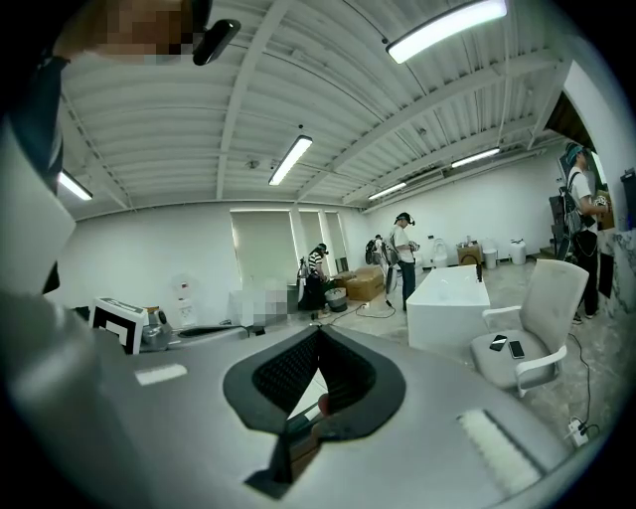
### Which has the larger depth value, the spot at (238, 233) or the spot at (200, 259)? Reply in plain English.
I think the spot at (238, 233).

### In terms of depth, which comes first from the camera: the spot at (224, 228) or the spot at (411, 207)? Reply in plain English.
The spot at (224, 228) is closest.

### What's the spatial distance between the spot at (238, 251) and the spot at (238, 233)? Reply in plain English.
0.39 metres

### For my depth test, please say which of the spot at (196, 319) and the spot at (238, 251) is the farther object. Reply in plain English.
My answer is the spot at (238, 251).

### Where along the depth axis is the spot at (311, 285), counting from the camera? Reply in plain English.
The depth is 2.59 metres.

